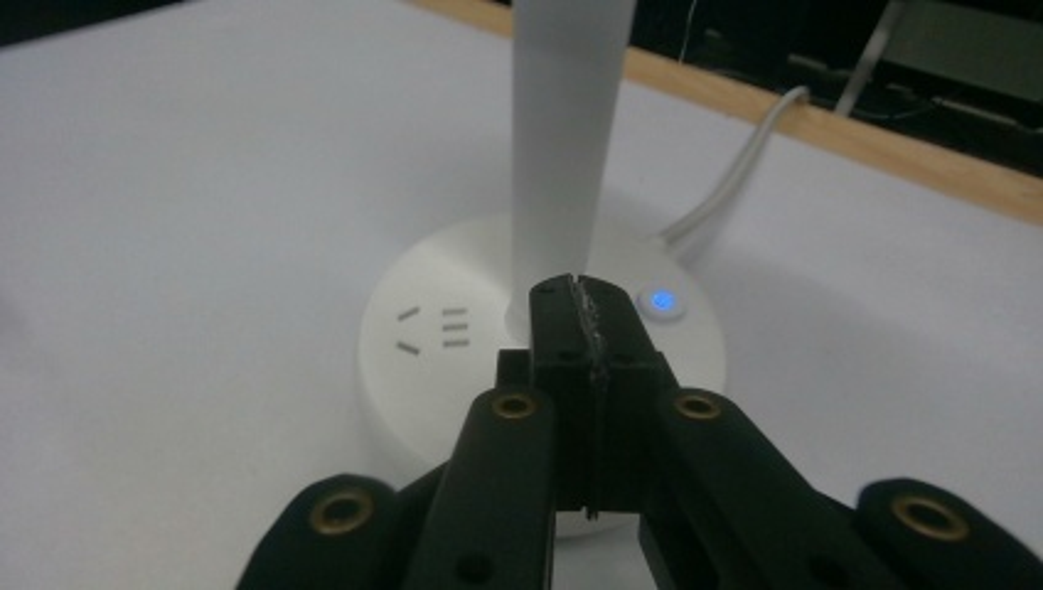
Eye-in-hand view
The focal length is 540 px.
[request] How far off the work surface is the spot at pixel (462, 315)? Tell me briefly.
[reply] It's 3.0 cm up.
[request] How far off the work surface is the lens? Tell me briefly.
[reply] It's 15.8 cm up.
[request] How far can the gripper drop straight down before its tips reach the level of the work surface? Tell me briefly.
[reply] The tips are 7.1 cm up.
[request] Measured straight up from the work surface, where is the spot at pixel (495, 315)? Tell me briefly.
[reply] Its height is 3.0 cm.
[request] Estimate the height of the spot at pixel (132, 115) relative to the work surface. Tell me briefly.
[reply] It's 0.0 cm up.
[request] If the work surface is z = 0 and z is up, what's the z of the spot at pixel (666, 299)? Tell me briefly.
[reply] Its height is 3.2 cm.
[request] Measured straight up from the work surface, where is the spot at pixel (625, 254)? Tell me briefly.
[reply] Its height is 2.9 cm.
